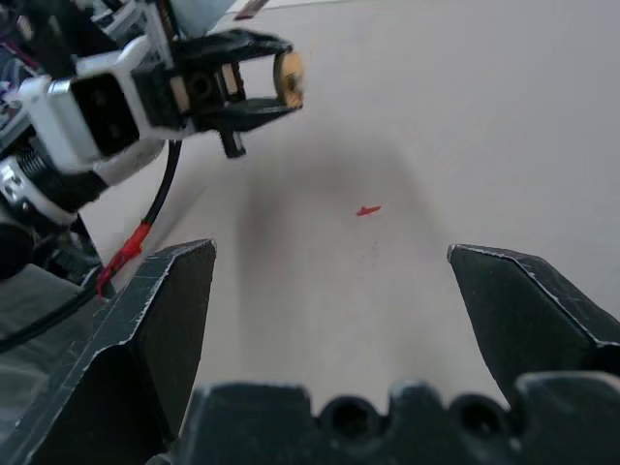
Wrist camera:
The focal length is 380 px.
The camera sees point <428, 184> at a depth of 22.6 cm.
Point <126, 292> appears at a camera distance of 6.7 cm.
In this image, point <270, 214> is behind point <157, 343> by roughly 21.9 cm.
Point <510, 301> appears at a camera distance of 7.8 cm.
The depth of point <215, 108> is 22.4 cm.
